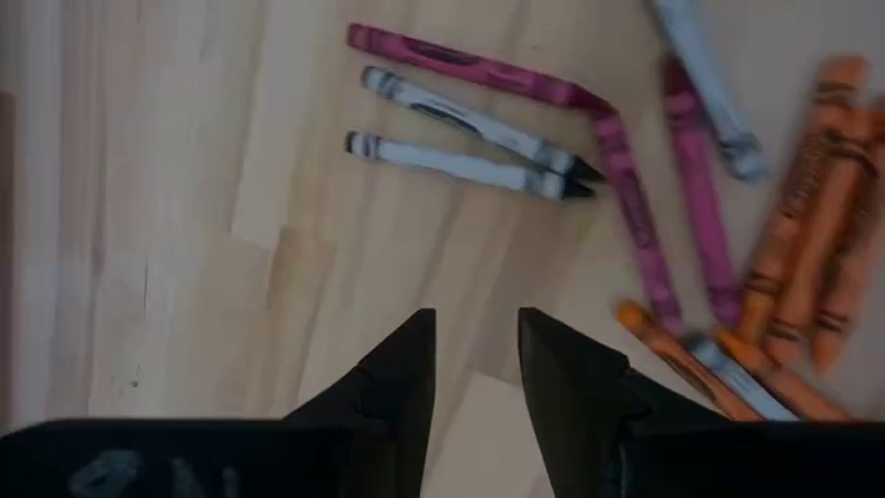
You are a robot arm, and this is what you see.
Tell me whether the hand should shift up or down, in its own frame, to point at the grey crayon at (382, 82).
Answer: The gripper should go up.
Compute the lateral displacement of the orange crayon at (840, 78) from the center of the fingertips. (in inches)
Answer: It's 4 in to the right.
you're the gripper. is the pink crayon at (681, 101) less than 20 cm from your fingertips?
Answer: yes
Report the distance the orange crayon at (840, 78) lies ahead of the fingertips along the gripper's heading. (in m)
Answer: 0.05 m ahead.
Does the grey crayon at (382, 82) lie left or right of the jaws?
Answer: I'm going with left.
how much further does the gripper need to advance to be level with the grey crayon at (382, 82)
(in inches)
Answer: Still 3 in.
